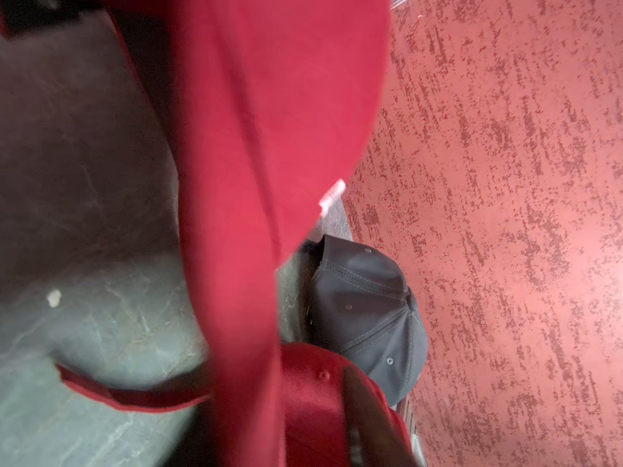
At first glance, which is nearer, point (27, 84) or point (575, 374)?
point (27, 84)

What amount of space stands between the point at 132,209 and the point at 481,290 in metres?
0.564

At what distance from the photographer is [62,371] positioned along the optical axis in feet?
0.383

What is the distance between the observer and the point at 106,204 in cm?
14.8

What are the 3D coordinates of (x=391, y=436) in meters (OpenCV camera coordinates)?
(0.019, 0.047, 0.067)

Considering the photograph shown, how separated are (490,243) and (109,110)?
1.845 ft

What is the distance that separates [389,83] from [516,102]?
0.196 m

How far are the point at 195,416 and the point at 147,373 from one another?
4.32 inches

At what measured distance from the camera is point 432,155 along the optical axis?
0.498 m

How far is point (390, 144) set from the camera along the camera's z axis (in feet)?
1.712

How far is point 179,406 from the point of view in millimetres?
154

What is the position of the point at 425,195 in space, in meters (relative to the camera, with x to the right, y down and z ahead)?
(0.211, -0.066, 0.517)

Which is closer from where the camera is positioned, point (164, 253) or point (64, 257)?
point (64, 257)

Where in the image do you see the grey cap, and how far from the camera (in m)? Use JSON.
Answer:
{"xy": [366, 308], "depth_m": 0.288}

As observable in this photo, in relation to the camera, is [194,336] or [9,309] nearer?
[9,309]

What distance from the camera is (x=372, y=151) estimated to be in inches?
21.19

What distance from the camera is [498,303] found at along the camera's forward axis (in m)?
0.507

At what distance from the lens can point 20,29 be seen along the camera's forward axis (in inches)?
5.00
